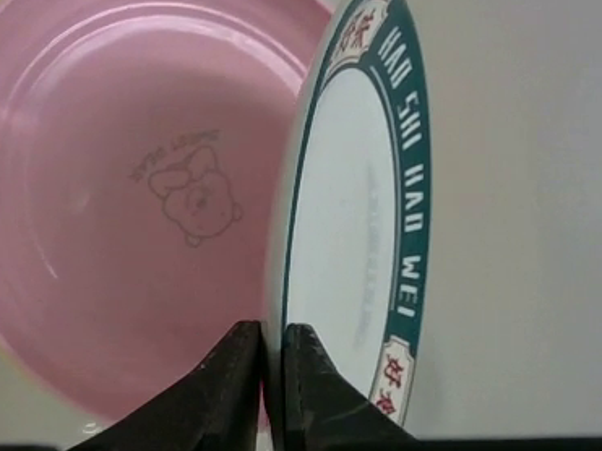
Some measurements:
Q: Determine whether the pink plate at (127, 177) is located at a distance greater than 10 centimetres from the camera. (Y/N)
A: Y
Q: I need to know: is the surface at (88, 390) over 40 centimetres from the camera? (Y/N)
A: N
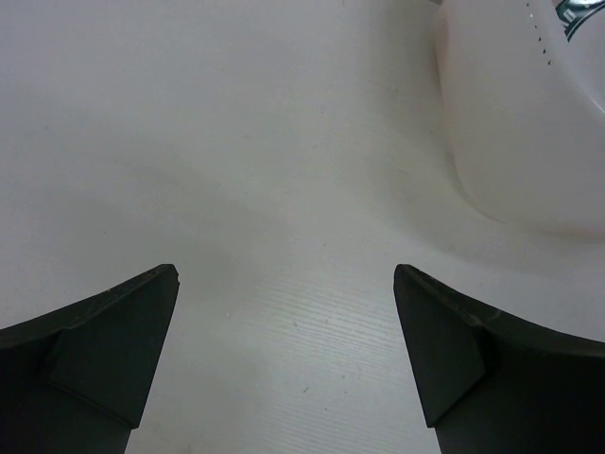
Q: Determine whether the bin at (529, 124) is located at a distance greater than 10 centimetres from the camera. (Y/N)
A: Y
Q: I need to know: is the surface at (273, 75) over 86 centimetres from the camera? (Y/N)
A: N
